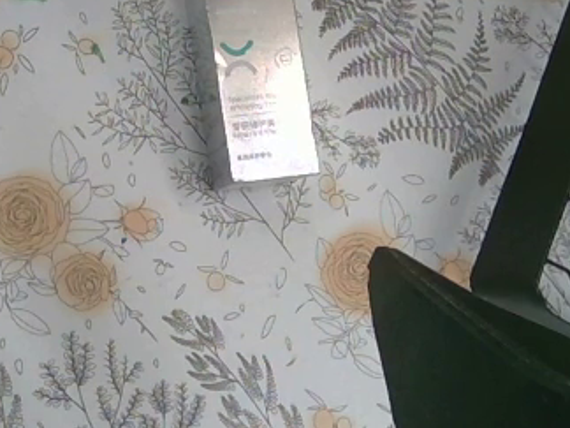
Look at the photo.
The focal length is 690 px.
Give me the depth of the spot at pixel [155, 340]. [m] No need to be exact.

0.33 metres.

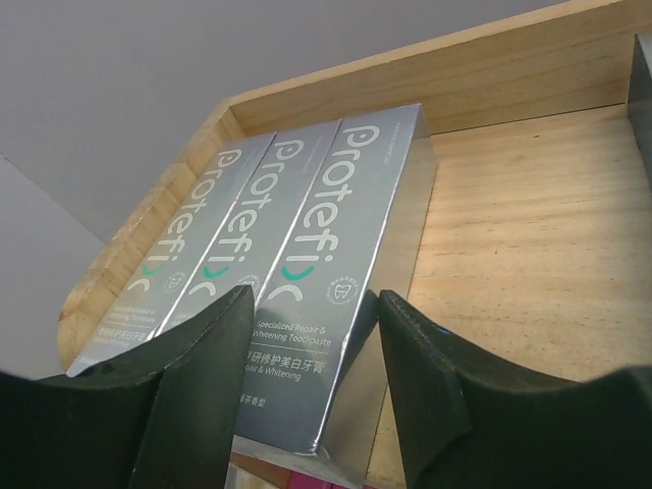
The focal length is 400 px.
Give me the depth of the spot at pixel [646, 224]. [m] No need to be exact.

0.15 metres.

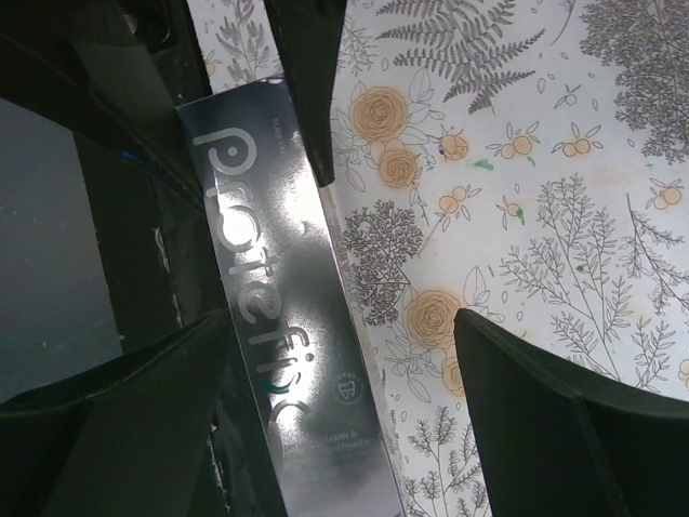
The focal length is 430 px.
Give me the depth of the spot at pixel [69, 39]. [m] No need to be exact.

0.09 metres.

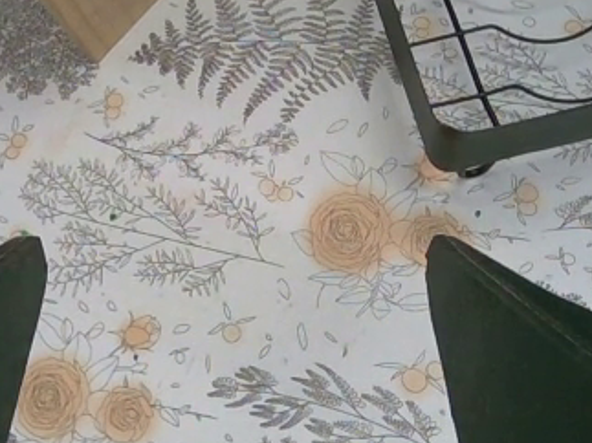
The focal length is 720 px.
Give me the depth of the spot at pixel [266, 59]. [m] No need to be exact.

0.40 metres.

